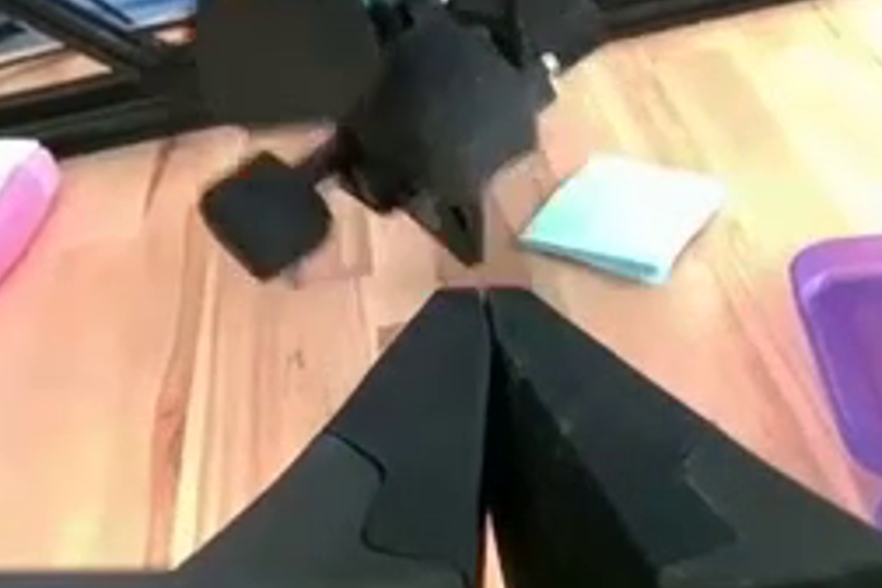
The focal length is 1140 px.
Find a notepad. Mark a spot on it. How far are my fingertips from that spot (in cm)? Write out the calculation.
Where the fingertips would meet: at (493, 328), depth ≈ 10.9 cm
Notepad: at (631, 208), depth ≈ 55.5 cm
Ahead = object depth − fingertip depth = 55.5 − 10.9 = 44.6 cm
Right of the fingertips ≈ 11.1 cm
Down from the fingertips ≈ 1.7 cm
Total distance = √(ahead² + right² + down²) = √(44.6² + 11.1² + 1.7²) = 46.0 cm
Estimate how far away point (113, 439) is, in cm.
49.7
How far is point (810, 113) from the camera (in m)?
0.592
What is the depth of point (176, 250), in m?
0.610
